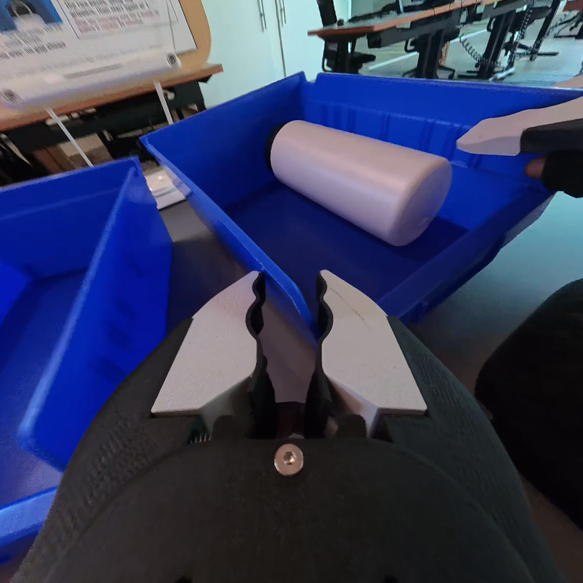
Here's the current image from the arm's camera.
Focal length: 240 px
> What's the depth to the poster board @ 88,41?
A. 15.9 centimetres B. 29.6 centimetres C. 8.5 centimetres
B
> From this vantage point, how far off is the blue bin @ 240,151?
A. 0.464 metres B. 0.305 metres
B
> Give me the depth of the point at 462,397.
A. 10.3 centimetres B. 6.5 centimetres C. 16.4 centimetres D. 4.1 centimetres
B
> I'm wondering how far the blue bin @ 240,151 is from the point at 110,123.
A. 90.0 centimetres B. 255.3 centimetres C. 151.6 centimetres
C
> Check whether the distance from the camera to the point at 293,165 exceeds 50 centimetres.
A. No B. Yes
A
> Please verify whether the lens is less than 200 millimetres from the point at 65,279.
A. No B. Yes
A
